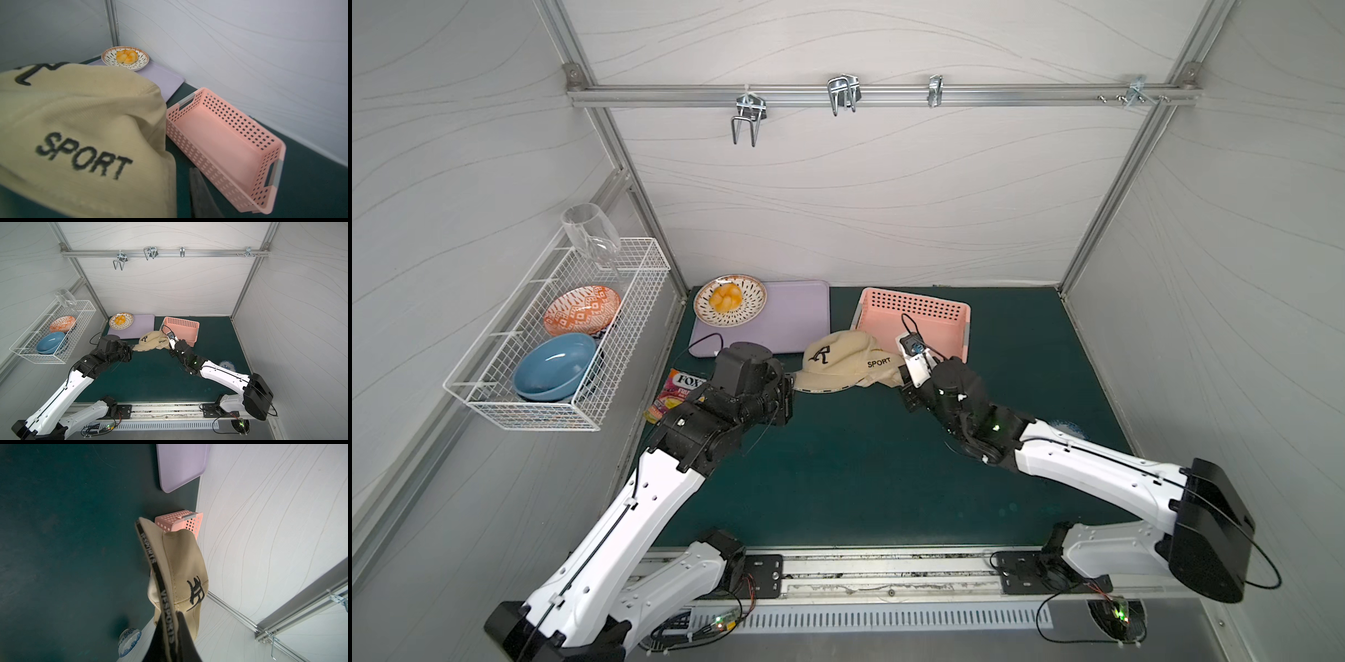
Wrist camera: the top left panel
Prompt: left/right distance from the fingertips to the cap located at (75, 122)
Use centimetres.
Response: left 6.5

